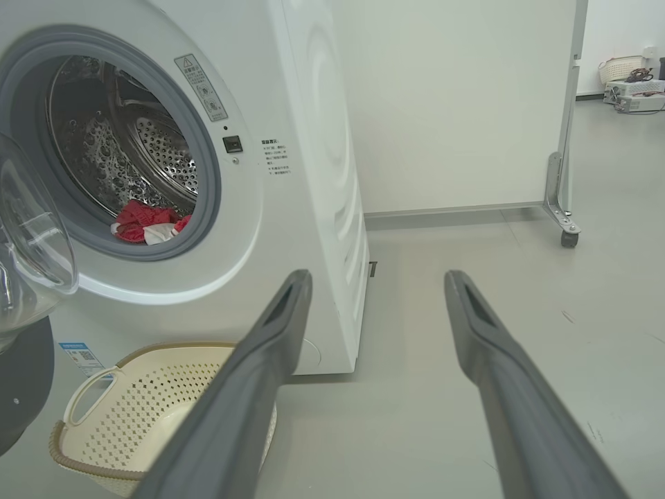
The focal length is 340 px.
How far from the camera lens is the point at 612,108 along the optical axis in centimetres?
217.3

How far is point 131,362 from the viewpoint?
1.961 ft

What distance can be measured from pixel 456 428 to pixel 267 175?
477 mm

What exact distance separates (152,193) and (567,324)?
85.5cm

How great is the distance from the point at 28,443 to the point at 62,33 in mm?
714

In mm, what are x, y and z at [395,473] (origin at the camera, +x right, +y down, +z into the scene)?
(91, 330, 469)

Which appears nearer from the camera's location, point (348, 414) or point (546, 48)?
point (348, 414)

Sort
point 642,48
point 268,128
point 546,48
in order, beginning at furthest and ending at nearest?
1. point 642,48
2. point 546,48
3. point 268,128

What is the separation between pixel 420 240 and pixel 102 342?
0.842 meters

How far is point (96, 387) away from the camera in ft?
1.845

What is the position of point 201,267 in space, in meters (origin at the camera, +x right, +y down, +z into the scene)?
(-0.208, 0.029, 0.564)

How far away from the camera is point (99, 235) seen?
1.904 feet

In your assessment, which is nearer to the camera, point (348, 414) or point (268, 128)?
point (268, 128)

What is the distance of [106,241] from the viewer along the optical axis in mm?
576

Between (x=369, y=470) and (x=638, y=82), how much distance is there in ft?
9.246

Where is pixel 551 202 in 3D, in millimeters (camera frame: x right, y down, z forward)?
(663, -146, 988)

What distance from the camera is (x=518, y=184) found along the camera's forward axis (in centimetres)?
98.2

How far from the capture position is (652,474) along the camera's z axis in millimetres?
385

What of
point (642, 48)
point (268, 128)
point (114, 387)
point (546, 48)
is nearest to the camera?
point (268, 128)

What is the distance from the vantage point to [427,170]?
3.293 feet

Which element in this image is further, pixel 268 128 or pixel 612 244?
pixel 612 244

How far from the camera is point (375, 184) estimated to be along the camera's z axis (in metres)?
1.047

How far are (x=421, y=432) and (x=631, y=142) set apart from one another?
1.854 metres
